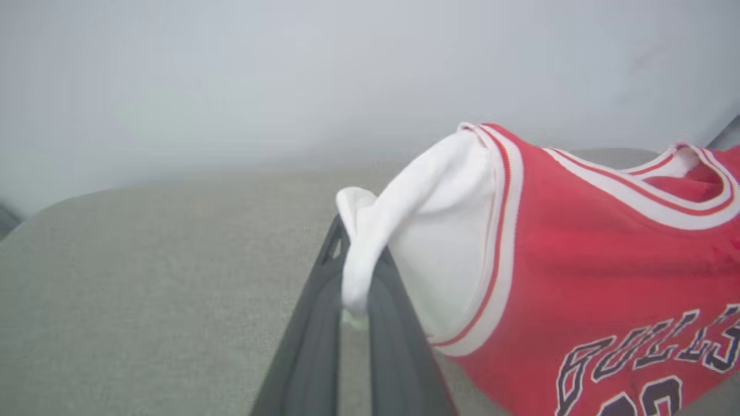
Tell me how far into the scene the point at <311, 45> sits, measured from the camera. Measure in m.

0.450 metres

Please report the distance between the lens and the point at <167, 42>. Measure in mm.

416 millimetres

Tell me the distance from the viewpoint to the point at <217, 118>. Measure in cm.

50.7 centimetres

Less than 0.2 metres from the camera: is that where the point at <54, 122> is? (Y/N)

N

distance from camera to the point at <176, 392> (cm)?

22.2 centimetres

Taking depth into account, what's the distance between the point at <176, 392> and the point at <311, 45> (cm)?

47.0 centimetres

